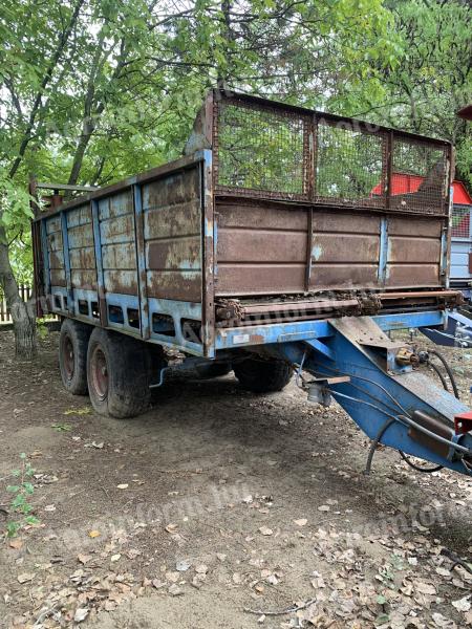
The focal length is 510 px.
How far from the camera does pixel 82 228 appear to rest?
582 centimetres

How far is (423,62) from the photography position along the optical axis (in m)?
10.7

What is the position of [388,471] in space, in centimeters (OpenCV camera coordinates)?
(125, 128, 420)

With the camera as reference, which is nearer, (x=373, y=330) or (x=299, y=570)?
(x=299, y=570)

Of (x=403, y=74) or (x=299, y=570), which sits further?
(x=403, y=74)

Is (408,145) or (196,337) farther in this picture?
(408,145)

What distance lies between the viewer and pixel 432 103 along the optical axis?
1107 centimetres

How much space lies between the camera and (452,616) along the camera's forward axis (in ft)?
8.44

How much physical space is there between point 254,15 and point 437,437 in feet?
23.6

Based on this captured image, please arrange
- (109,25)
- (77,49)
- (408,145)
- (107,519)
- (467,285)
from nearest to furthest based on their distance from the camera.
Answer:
(107,519) → (408,145) → (109,25) → (77,49) → (467,285)

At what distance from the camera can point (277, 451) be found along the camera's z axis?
4664 millimetres

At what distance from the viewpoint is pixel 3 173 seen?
19.1 feet

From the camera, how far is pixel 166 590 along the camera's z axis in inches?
109

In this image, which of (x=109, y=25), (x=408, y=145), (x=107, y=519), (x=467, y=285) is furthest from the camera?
(x=467, y=285)

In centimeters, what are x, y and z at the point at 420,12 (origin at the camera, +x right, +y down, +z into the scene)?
(371, -610, 1035)

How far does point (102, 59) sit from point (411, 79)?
21.6 feet

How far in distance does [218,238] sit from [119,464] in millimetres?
2238

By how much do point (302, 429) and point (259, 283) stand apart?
210cm

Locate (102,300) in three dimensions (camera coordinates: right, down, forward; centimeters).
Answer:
(-139, -15, 533)

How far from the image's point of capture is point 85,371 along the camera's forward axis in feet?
20.9

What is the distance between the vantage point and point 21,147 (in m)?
7.78

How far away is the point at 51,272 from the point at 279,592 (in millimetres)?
5805

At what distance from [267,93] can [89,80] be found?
3013mm
